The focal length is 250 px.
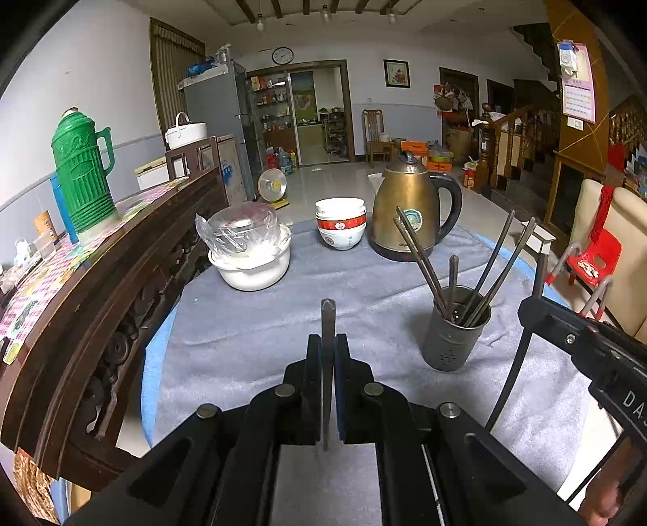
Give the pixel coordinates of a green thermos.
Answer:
(83, 174)

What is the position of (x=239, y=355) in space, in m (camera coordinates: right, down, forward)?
(-0.136, 0.126, 0.378)

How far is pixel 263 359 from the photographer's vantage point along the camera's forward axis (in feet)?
1.211

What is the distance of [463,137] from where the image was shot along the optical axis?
3.608 m

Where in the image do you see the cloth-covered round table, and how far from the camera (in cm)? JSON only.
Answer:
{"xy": [251, 332], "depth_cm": 41.8}

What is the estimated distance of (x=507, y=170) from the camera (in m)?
2.339

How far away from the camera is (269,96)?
11.744ft

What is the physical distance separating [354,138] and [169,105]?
3.273 m

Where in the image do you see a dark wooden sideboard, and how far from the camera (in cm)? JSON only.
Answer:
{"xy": [121, 259], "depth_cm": 35.1}

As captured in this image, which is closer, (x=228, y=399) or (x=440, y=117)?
(x=228, y=399)

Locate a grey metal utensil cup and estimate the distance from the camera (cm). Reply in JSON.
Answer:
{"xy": [456, 339], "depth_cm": 27.0}

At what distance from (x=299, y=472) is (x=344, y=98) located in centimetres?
487.1

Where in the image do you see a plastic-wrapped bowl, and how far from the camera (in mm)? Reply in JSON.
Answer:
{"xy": [251, 247], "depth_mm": 444}

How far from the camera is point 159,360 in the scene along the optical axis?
0.361m

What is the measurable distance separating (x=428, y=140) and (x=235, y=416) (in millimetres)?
5221

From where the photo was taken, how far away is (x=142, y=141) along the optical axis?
4.794ft

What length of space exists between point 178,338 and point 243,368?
0.162 metres

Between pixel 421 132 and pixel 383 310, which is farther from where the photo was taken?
pixel 421 132

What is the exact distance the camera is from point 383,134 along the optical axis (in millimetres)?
3838

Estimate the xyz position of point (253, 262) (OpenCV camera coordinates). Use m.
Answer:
(-0.127, -0.028, 0.445)

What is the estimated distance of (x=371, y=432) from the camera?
0.066 metres

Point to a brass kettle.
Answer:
[409,211]

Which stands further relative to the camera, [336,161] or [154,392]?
[336,161]
